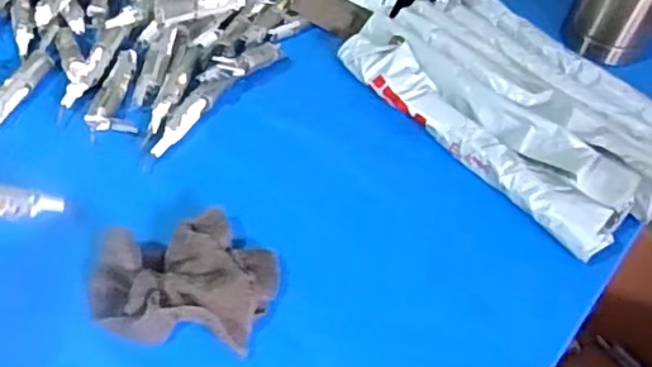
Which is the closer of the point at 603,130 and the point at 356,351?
the point at 356,351

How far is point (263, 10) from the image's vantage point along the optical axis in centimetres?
66.9

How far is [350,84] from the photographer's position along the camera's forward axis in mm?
629

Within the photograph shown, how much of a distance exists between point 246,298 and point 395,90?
0.240 meters

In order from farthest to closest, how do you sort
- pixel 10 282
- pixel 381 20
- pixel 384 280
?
pixel 381 20 > pixel 384 280 > pixel 10 282

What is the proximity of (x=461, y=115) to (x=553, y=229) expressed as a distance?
0.374 ft

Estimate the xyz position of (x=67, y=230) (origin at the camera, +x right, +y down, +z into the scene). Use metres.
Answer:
(-0.181, 0.033, 0.490)

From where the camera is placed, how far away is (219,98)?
59.6 cm

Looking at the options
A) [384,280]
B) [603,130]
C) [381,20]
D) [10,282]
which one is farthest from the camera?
[381,20]

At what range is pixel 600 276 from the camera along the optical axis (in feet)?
1.786

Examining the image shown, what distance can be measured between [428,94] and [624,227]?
18.1 cm

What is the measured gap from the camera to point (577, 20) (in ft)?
2.347

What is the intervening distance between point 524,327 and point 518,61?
0.849 feet

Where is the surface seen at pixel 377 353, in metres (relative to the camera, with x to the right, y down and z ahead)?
(0.032, 0.111, 0.492)

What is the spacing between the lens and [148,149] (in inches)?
21.74

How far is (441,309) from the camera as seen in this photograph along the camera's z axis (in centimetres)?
52.2

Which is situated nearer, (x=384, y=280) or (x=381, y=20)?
(x=384, y=280)

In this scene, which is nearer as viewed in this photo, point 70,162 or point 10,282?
point 10,282

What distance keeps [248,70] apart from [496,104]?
0.208 meters

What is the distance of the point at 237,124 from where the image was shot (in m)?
0.578

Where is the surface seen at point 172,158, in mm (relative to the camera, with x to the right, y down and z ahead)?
(-121, -20, 554)

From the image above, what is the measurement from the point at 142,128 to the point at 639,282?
66.9 cm

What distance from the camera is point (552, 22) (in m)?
0.776
